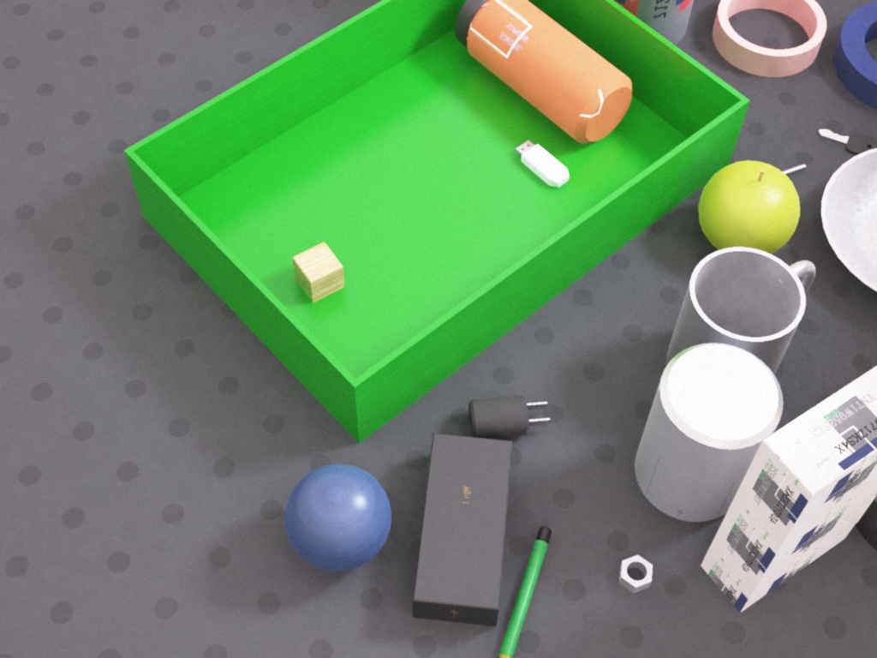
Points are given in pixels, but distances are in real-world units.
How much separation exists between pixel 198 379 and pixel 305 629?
200 millimetres

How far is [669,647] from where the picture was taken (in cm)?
76.9

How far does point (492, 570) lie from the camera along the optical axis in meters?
0.762

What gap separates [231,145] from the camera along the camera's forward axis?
0.958 meters

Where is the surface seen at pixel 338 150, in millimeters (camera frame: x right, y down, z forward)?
(-79, -142, 984)

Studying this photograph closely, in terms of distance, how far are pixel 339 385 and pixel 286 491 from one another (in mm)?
82

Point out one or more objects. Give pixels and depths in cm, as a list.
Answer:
- key [851,141]: 99.9 cm
- plug [543,164]: 96.7 cm

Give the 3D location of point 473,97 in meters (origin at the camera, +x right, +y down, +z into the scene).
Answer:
(0.029, -0.191, 1.019)

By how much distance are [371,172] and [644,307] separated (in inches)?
9.39

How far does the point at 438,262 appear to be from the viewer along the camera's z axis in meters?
0.925

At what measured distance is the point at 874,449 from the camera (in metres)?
0.654

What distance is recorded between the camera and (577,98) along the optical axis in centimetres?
94.8

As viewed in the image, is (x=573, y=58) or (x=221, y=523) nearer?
(x=221, y=523)

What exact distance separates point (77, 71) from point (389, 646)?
21.98 inches

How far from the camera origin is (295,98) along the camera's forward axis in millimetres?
975

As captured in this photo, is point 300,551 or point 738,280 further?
point 738,280

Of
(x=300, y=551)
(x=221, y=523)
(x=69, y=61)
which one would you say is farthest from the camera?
(x=69, y=61)

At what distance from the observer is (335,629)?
77.1 cm
